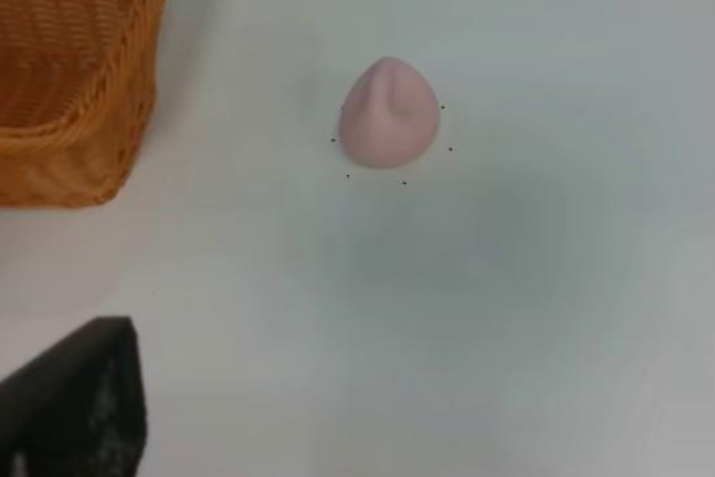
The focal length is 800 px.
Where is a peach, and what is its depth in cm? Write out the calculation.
Pixel: (388, 111)
Endpoints: (352, 160), (423, 78)
Apparent span = sqrt((423 - 352)^2 + (160 - 78)^2) = 108 px
Physical span: about 6.7 cm
Depth = focal length * physical span / apparent span = 800 * 6.7 / 108 = 49.6 cm
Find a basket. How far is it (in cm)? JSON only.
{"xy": [66, 65], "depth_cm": 56.4}
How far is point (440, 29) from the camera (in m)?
0.588
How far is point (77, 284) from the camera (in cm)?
44.4
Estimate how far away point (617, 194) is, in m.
0.478
